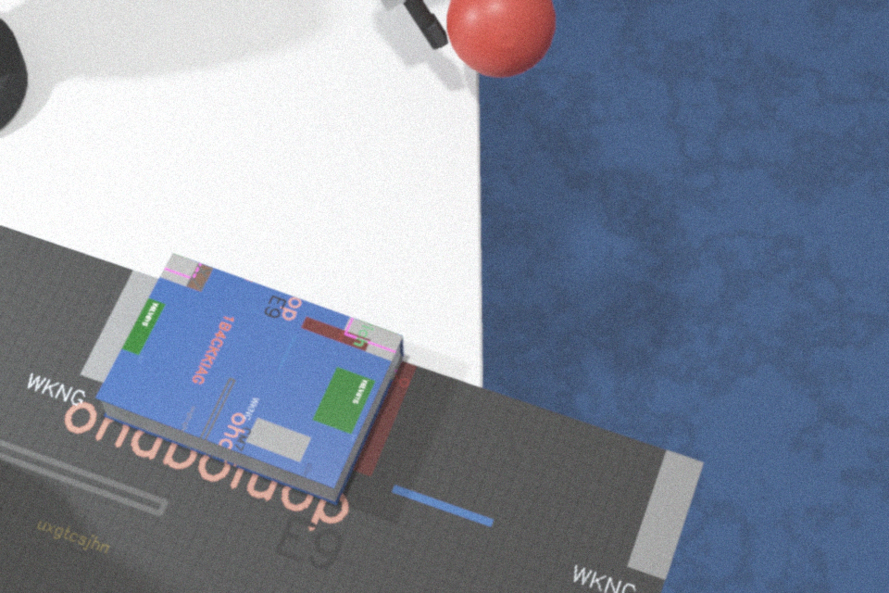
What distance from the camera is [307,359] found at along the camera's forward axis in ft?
3.907

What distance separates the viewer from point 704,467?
2.029 meters

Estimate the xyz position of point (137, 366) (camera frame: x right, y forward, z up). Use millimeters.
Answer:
(-207, 1189, -47)

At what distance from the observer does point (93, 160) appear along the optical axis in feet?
4.272

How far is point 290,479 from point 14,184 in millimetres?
318

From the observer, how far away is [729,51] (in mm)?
2289

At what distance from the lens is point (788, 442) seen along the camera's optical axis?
204.2cm

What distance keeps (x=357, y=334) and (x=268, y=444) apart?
0.323 ft

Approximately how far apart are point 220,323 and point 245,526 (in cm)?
14.0

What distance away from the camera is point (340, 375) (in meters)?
1.185

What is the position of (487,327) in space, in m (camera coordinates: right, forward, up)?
(0.052, 2.110, -0.037)

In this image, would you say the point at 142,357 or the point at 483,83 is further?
the point at 483,83

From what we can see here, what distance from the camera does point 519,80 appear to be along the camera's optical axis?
7.447 ft

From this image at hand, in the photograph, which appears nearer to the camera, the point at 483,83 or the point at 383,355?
the point at 383,355

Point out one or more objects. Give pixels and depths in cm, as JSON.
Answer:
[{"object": "book", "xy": [253, 377], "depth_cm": 118.5}]

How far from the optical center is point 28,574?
115.7cm

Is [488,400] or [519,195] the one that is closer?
[488,400]

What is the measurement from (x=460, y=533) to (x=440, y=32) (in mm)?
351
